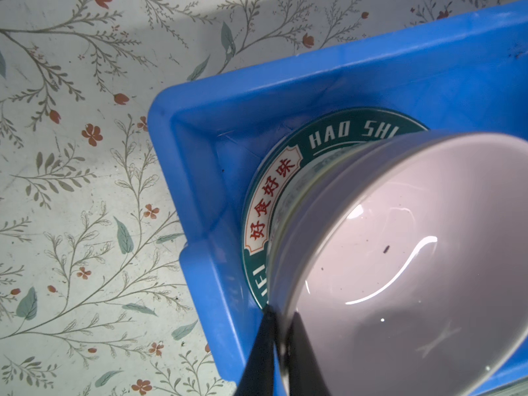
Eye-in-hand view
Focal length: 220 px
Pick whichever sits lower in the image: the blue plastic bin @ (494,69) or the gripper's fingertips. The gripper's fingertips
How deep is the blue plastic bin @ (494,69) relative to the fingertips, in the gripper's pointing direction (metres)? ~0.190 m
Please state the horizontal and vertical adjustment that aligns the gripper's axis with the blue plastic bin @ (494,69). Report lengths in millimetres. Right: 219 mm; up: 96 mm
